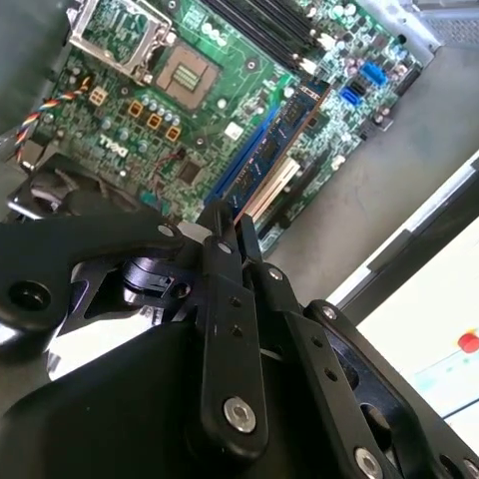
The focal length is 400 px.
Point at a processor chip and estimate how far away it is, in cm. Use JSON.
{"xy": [187, 77], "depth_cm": 32.1}
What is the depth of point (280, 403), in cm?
7.8
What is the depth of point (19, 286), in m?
0.07
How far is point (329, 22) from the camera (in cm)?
30.5
